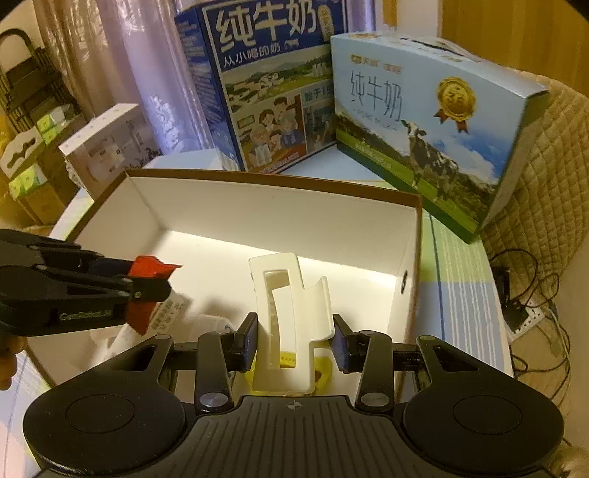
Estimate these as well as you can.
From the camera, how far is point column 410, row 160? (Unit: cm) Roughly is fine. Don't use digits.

Thirty-two centimetres

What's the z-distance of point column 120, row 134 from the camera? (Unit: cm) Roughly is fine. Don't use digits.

Forty-three centimetres

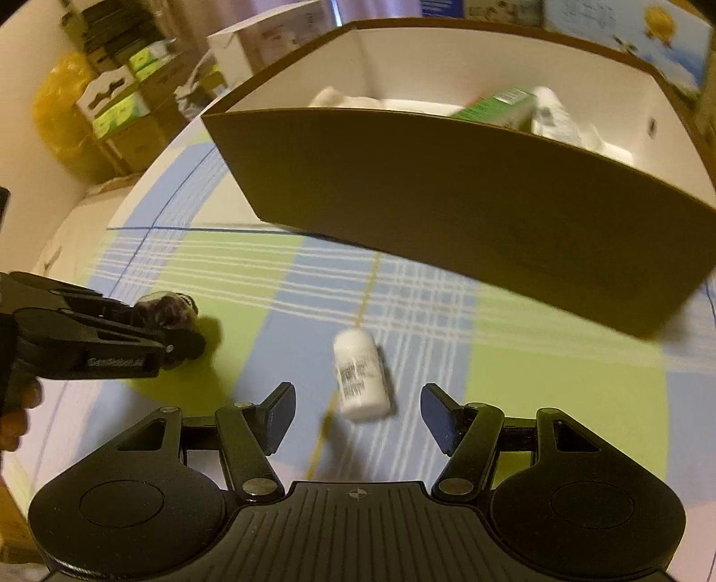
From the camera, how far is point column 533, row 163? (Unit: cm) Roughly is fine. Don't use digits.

Twelve centimetres

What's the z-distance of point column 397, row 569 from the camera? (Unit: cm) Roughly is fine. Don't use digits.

Four centimetres

